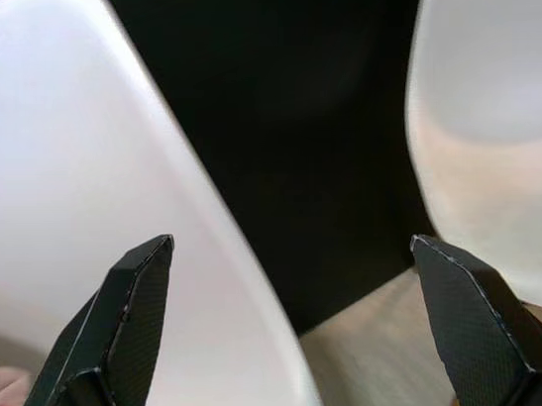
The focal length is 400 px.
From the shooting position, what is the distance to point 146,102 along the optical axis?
286 mm

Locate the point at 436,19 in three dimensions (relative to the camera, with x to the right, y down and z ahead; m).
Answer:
(0.247, -0.275, 0.600)

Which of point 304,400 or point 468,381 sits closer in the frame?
point 468,381

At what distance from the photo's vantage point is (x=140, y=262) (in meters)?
0.089

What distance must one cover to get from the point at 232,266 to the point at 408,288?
0.860 metres

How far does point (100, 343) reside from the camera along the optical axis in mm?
69

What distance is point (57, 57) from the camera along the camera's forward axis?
11.80 inches

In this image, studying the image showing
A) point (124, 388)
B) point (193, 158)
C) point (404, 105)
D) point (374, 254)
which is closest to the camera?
point (124, 388)

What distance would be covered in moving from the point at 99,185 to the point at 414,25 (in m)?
0.585

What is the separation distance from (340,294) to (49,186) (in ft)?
2.454

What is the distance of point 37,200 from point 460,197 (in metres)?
0.521

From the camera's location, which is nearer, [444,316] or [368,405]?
[444,316]

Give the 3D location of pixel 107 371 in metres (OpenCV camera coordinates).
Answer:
(-0.028, 0.029, 0.068)

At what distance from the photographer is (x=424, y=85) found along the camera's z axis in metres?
0.630

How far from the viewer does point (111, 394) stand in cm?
6.9

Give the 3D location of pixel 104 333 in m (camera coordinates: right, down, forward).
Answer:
(-0.030, 0.023, 0.071)

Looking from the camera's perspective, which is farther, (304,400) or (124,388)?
(304,400)

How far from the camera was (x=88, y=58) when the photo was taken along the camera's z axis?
295 millimetres

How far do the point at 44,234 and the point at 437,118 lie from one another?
563mm

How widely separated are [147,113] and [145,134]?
0.050ft

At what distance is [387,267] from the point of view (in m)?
0.979

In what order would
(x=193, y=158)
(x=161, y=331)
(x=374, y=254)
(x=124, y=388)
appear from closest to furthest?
1. (x=124, y=388)
2. (x=161, y=331)
3. (x=193, y=158)
4. (x=374, y=254)

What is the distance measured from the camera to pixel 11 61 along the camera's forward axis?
1.003 feet
